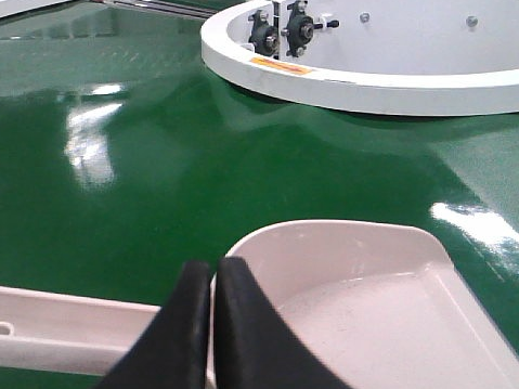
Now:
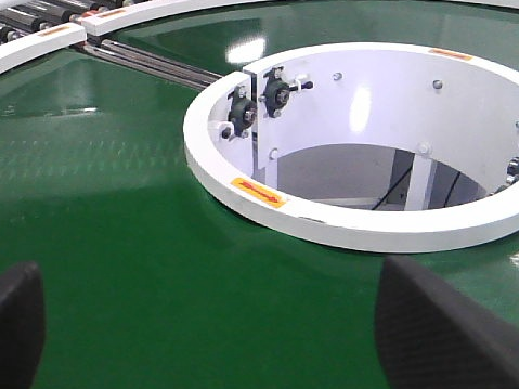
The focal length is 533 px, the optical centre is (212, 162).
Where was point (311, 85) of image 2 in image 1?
[337, 23]
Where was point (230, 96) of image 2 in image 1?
[250, 19]
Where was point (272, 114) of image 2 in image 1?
[295, 52]
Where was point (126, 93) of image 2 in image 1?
[143, 25]
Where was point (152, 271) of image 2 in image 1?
[160, 133]
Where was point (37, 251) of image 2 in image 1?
[37, 120]
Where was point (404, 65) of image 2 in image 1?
[436, 2]
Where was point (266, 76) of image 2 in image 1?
[289, 8]
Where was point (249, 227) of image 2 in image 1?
[270, 105]
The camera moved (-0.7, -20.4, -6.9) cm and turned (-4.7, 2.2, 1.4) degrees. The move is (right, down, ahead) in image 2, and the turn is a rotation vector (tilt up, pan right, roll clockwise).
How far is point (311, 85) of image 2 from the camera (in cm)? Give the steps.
In image 1: (337, 23)
Lens distortion: small
Without the rotation = (337, 23) rotated by (4.7, -2.2, -1.4) degrees = (314, -26)
Disparity in y = -26 - 85 = -111 px
Pixels from centre = -26 - 162 = -188 px
Depth = (focal length × move down - pixels from centre × move ahead) / disparity = (533 × (-20.4) - (-188) × (-6.9)) / (-111) = (-10873.2 - 1297.2) / (-111) = -12170.4 / (-111) = 109.6 cm
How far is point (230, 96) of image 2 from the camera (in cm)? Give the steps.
In image 1: (250, 19)
Lens distortion: small
Without the rotation = (250, 19) rotated by (4.7, -2.2, -1.4) degrees = (226, -29)
Disparity in y = -29 - 96 = -125 px
Pixels from centre = -29 - 162 = -191 px
Depth = (focal length × move down - pixels from centre × move ahead) / disparity = (533 × (-20.4) - (-191) × (-6.9)) / (-125) = (-10873.2 - 1317.9) / (-125) = -12191.1 / (-125) = 97.5 cm
